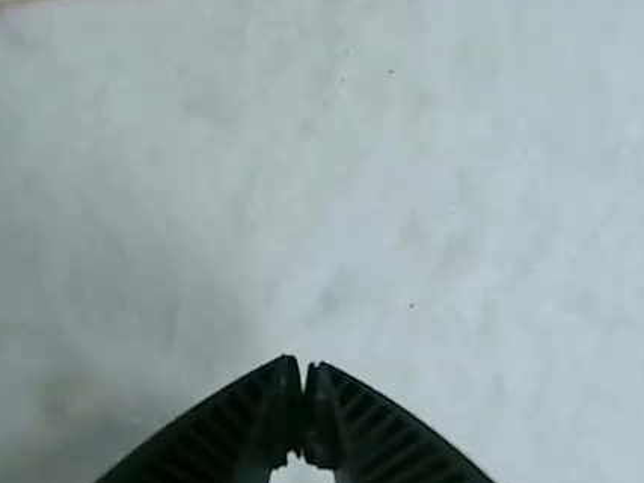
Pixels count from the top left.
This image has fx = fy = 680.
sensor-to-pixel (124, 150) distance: 151 millimeters
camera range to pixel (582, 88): 198 millimeters
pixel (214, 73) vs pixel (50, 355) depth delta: 23 millimeters
